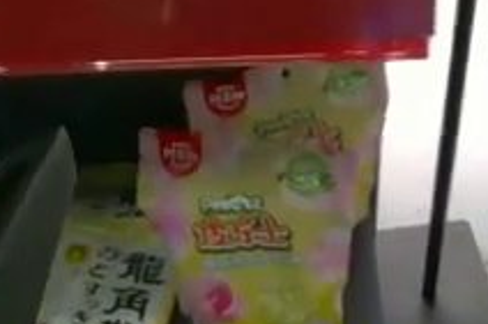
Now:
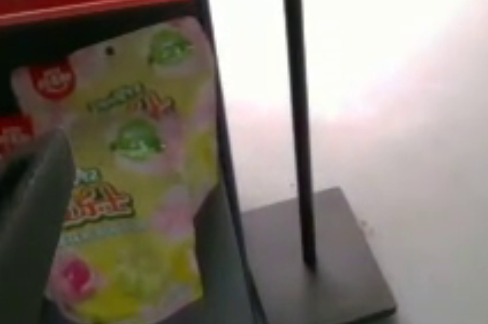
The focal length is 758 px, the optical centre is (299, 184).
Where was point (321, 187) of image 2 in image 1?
[450, 220]
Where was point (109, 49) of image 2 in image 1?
[285, 71]
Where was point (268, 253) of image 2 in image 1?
[387, 280]
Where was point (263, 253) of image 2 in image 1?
[382, 279]
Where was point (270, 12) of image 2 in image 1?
hidden
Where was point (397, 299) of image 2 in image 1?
out of view
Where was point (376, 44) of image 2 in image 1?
out of view
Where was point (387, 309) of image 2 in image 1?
out of view
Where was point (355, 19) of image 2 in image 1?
out of view
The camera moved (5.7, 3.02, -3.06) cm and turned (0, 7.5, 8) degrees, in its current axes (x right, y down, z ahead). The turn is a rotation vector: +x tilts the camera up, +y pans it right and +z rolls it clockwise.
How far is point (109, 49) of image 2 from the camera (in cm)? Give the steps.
Match in image 1: (285, 71)
Lens distortion: small
Without the rotation = (285, 71) rotated by (0, -7.5, -8) degrees = (169, 80)
Parallax in x = 169 − 109 = 60 px
Pixels from centre = 169 − 299 = -130 px
Depth = (focal length × move right − pixels from centre × move ahead) ÷ parallax = (758 × 5.7 − (-130) × (-3.06)) ÷ 60 = (4320.6 − 397.8) ÷ 60 = 3922.8 ÷ 60 = 65.4 cm
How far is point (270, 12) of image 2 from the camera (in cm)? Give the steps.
Match in image 1: hidden, so can't triangulate
Depth by eye ≈ 180.8 cm
